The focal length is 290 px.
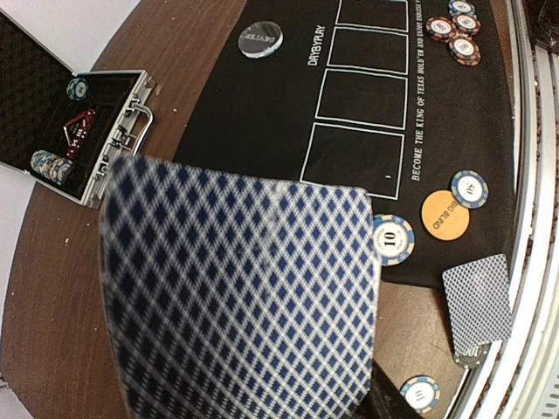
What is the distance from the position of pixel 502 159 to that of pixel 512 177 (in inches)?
0.86

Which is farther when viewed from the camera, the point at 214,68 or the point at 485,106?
the point at 214,68

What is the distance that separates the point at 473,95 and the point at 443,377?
11.78 inches

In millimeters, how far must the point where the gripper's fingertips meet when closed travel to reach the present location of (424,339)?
197

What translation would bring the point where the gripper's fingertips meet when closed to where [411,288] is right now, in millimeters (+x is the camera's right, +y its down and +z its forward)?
(112, 12, 154)

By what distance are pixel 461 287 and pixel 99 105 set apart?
53.5 cm

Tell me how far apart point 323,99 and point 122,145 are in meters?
0.269

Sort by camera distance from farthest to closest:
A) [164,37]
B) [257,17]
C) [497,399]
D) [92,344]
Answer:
[164,37] → [257,17] → [92,344] → [497,399]

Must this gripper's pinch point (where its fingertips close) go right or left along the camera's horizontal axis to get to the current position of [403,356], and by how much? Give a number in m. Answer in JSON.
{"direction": "right", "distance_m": 0.106}

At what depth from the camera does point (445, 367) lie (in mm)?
223

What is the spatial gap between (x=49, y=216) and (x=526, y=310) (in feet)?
2.152

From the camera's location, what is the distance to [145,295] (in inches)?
1.65

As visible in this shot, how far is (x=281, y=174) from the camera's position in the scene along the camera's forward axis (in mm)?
293

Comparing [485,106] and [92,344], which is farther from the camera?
[92,344]

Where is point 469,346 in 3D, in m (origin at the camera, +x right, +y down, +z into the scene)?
(0.167, 0.118, 0.218)

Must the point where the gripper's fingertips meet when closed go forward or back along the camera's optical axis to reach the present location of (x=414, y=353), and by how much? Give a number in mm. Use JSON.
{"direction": "forward", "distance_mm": 140}

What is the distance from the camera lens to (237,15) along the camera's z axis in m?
0.375

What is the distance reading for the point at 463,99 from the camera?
0.885 feet

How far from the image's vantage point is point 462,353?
0.714 feet

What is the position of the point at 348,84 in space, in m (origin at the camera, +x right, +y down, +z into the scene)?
(0.068, -0.151, 0.303)

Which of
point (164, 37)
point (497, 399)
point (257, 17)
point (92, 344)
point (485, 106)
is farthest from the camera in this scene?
point (164, 37)

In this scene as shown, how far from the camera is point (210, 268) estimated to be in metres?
0.048

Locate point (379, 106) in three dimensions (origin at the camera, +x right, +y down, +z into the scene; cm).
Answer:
(9.8, -12.0, 29.0)

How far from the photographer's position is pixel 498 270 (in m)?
0.203

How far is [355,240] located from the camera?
0.064 m

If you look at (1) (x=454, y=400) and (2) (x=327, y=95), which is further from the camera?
(2) (x=327, y=95)

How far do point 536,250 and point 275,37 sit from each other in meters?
0.395
